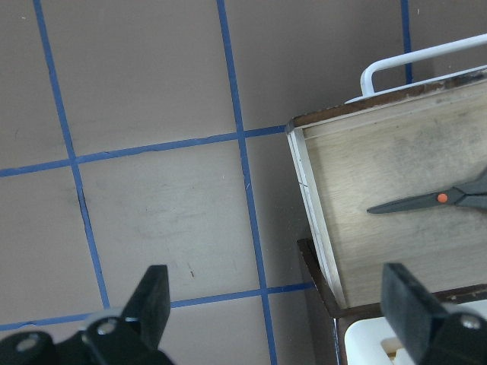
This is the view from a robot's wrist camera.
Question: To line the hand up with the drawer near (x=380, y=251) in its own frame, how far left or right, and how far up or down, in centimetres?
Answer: right: 12.9 cm / down: 8.6 cm

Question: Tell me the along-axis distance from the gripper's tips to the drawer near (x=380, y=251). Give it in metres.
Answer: 0.225 m

